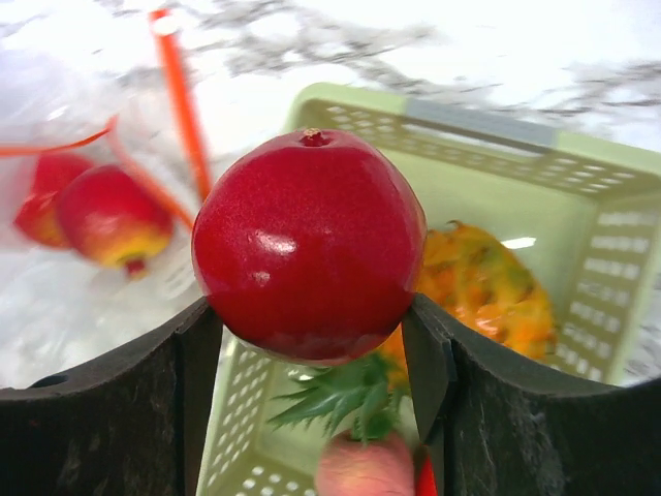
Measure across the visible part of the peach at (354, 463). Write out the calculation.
True span ~ 6.3 cm
Edges: (318, 463), (413, 463)
Span in the image = 413 - 318 = 95 px
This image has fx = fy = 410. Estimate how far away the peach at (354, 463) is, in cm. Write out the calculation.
Depth = focal length * true span / span in the image = 410 * 6.3 / 95 = 27.2 cm
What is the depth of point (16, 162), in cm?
36.8
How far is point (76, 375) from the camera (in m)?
0.078
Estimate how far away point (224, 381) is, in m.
0.260
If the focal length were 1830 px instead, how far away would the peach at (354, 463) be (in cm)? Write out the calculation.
Depth = focal length * true span / span in the image = 1830 * 6.3 / 95 = 121.4 cm
